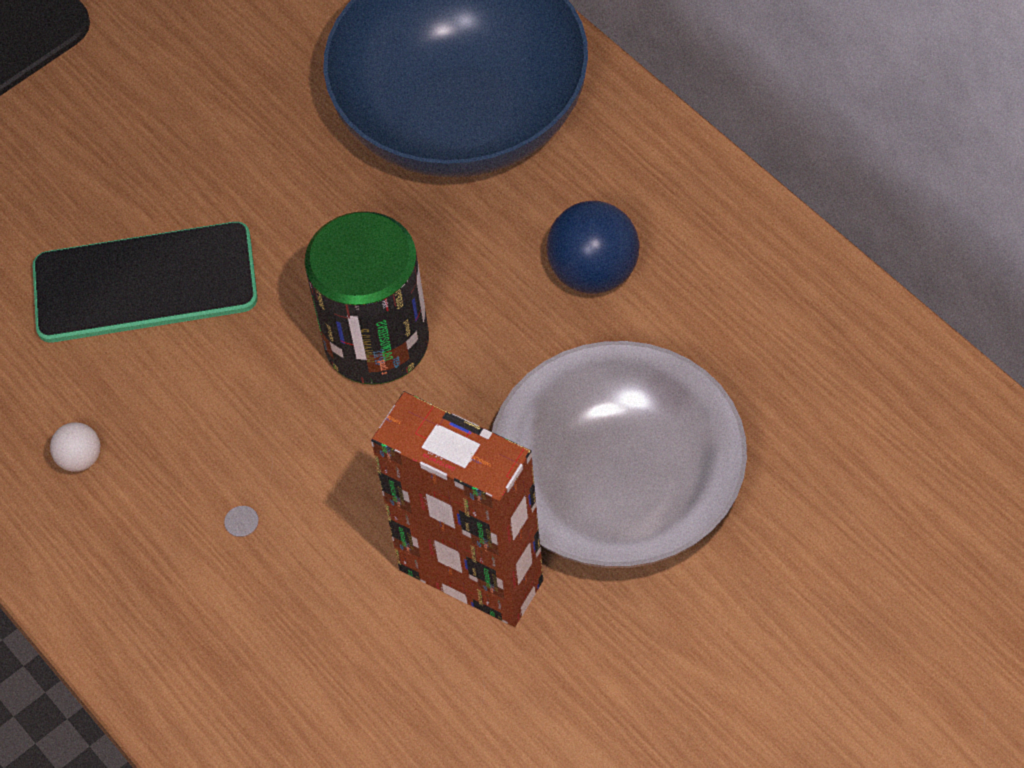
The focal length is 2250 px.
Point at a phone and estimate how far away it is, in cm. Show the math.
Pixel: (144, 281)
Edges: (34, 299), (253, 264)
Span in the image = √((253 - 34)² + (299 - 264)²) = 222 px
Actual span ≈ 15.7 cm
Distance = focal length × actual span / span in the image = 2250 × 15.7 / 222 = 159.1 cm
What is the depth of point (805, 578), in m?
1.468
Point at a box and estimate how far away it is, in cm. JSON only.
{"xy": [460, 507], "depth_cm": 134.7}
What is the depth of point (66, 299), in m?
1.601
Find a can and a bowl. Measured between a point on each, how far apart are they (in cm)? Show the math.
Can: pixel (368, 297), depth ≈ 146.8 cm
Bowl: pixel (626, 452), depth ≈ 151.8 cm
Difference in the image plane ≈ 19.9 cm
Depth difference = 151.8 - 146.8 = 5.0 cm
Straight-line distance = √(difference in the image plane² + depth difference²) = √(19.9² + 5.0²) = 20.5 cm
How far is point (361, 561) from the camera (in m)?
1.491
